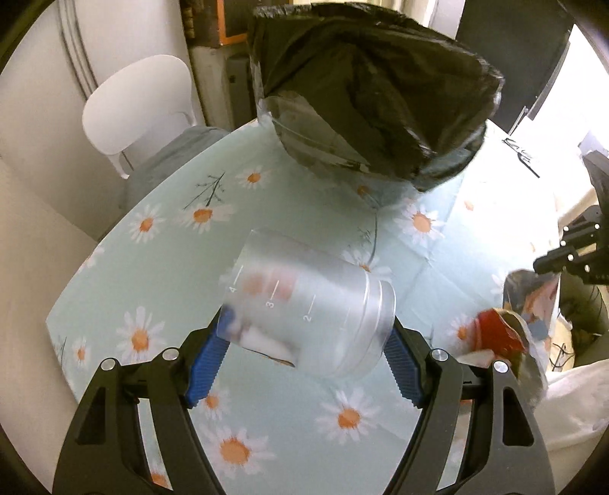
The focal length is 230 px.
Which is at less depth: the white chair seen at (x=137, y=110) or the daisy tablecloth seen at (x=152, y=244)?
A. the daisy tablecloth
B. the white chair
A.
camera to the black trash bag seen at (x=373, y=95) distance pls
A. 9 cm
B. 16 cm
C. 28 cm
A.
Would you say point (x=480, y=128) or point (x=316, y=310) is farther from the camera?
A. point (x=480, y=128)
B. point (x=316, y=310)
A.
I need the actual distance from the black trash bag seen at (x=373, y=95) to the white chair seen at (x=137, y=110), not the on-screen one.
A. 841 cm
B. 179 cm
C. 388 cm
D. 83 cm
D.
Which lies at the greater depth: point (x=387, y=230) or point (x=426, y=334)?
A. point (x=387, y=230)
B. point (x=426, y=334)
A.
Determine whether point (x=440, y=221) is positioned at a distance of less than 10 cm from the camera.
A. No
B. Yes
A.
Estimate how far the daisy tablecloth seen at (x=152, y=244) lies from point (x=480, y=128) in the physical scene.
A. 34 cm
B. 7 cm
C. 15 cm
A.
